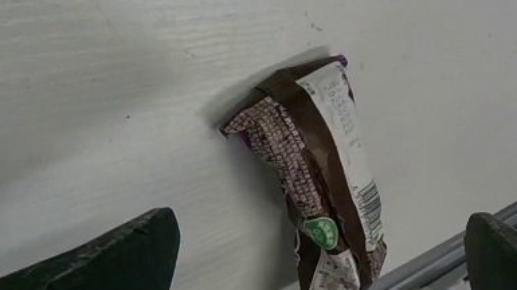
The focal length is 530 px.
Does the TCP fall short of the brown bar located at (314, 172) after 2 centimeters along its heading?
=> Yes.
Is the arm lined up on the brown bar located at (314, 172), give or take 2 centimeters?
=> No.
